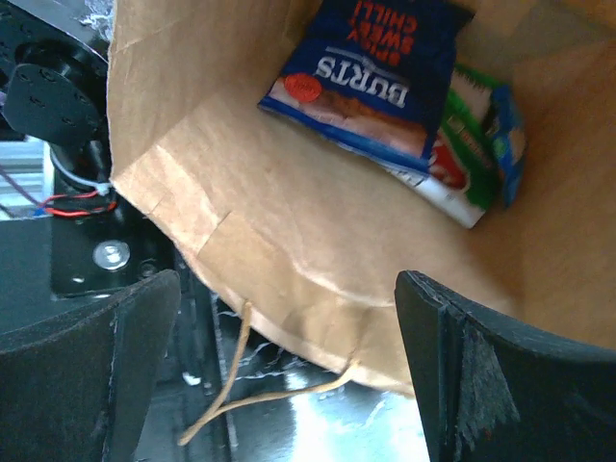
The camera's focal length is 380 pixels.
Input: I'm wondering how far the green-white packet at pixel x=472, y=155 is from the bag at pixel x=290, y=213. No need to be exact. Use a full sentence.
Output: The bag at pixel x=290, y=213 and the green-white packet at pixel x=472, y=155 are 17 cm apart.
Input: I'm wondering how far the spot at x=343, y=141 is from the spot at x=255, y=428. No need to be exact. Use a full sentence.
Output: The spot at x=255, y=428 and the spot at x=343, y=141 are 21 cm apart.
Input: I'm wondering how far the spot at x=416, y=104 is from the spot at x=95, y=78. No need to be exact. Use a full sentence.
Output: The spot at x=95, y=78 and the spot at x=416, y=104 are 24 cm apart.
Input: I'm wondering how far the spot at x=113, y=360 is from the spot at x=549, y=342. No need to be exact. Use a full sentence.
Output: The spot at x=549, y=342 and the spot at x=113, y=360 are 10 cm apart.
